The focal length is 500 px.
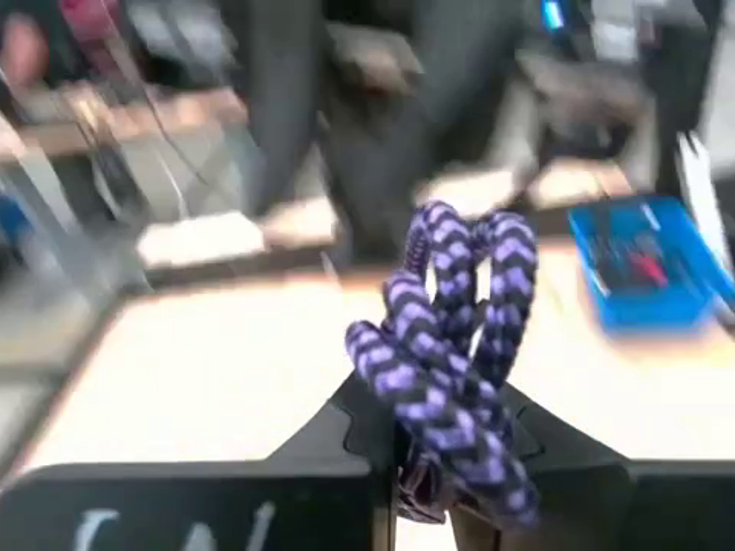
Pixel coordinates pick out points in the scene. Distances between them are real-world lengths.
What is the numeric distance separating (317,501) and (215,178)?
3.228 metres

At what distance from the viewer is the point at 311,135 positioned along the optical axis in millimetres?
148

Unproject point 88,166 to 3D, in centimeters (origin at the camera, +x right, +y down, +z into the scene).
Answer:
(-159.4, -62.4, 282.5)

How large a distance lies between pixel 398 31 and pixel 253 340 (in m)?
0.480

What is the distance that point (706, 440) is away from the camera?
381 millimetres

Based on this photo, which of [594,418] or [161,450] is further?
[161,450]

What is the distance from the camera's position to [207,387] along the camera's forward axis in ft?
1.791

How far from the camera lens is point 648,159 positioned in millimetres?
568

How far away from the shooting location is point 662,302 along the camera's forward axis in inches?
17.23

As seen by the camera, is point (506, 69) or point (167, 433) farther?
point (167, 433)

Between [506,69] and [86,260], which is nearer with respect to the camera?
[506,69]

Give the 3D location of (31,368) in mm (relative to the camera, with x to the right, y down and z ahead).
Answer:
(-1420, 391, 2084)

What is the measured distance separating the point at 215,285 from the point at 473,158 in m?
0.597

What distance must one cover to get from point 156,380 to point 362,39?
51.5 centimetres

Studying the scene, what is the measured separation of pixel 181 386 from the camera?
0.555 meters

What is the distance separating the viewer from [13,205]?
2.933 meters

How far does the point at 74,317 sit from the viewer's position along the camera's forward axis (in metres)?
2.332

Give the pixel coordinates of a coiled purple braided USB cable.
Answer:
(458, 328)
